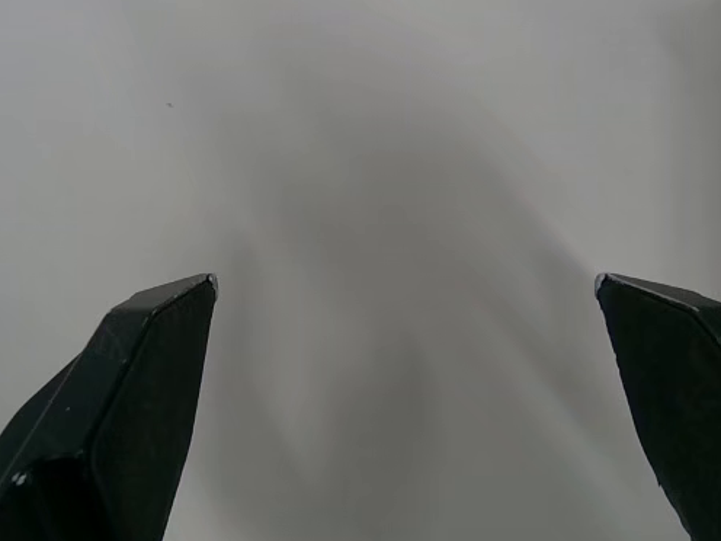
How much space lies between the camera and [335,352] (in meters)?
0.135

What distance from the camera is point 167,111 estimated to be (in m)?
0.157

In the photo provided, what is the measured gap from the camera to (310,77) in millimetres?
155

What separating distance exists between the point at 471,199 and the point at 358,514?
7.7 cm

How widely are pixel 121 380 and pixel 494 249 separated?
9.6 centimetres

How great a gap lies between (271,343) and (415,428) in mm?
39

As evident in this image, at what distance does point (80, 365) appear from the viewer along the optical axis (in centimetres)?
6.7

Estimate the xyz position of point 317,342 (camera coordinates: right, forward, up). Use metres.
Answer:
(-0.010, 0.136, -0.017)

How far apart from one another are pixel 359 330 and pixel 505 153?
5.7 cm

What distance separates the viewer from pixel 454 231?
5.51 inches

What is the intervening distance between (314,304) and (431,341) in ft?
0.095

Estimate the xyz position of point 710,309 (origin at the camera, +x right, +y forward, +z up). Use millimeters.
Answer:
(46, 75, -5)

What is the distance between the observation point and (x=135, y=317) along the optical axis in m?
0.074

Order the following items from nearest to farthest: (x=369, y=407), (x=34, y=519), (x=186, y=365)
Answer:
(x=34, y=519) → (x=186, y=365) → (x=369, y=407)

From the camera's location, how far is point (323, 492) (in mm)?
124

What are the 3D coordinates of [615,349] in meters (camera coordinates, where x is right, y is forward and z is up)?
(0.043, 0.097, -0.013)

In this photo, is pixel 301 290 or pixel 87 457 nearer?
pixel 87 457

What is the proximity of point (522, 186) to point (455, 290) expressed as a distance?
0.102 ft

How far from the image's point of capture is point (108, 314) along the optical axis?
0.074m

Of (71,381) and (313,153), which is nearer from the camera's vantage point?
(71,381)

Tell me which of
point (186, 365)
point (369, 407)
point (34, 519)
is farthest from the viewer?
point (369, 407)

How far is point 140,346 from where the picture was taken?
0.228ft

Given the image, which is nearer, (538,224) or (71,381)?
(71,381)
